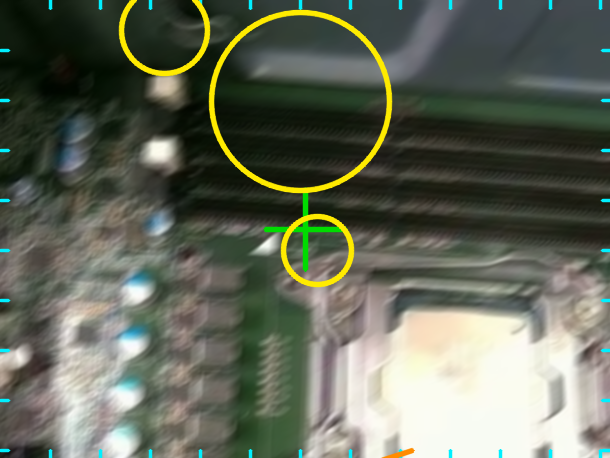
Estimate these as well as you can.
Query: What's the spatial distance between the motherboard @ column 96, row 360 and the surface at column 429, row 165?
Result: My estimate is 11.3 cm.
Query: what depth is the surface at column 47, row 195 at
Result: Estimated at 18.5 cm.
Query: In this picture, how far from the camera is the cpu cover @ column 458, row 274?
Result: Roughly 18.9 cm from the viewpoint.
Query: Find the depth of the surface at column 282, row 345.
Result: Estimated at 18.0 cm.
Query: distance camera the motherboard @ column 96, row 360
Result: 17.3 cm from the camera.
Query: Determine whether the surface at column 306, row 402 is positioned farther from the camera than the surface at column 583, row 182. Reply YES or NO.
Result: NO
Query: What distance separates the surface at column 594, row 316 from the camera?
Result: It's roughly 18.7 cm from the lens.
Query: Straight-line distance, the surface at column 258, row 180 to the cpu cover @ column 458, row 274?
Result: approx 6.4 cm
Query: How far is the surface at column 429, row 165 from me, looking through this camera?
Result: Its depth is about 19.8 cm.
